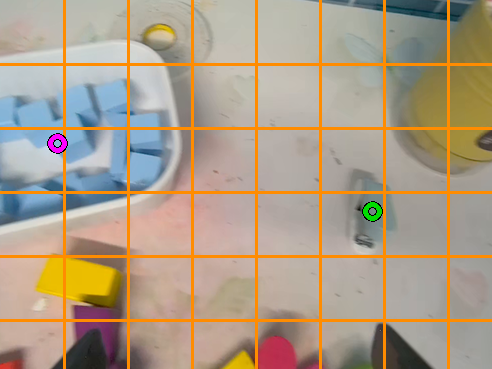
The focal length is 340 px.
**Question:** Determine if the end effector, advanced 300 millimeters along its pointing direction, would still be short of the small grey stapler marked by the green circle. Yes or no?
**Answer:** no

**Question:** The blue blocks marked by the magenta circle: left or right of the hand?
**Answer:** left

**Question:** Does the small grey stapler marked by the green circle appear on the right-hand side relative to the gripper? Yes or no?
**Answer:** yes

